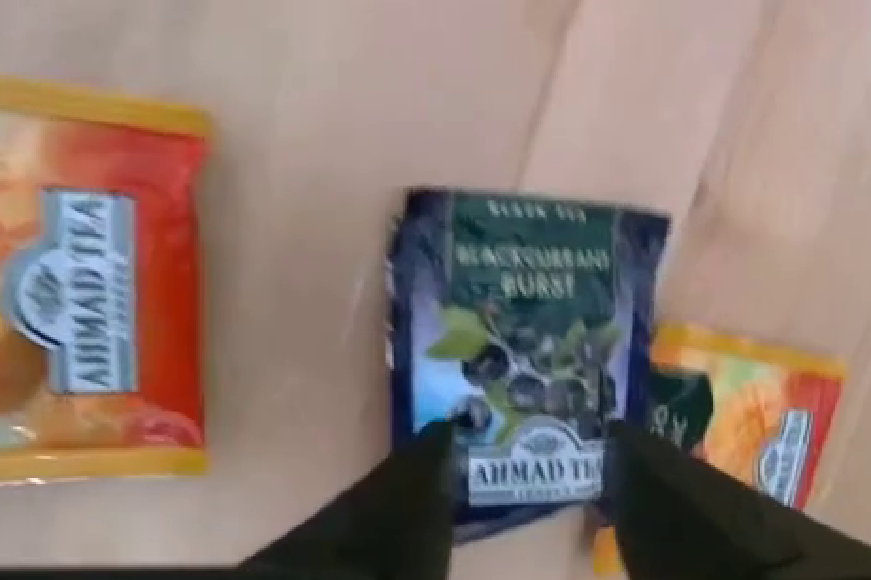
distance camera the dark blue sachet
A) 12.3 cm B) 6.9 cm
A
How far must the end effector travel sideways and vertically to aim directly at the dark blue sachet? Answer in centimetres.
0.0 cm left, then 1.1 cm up
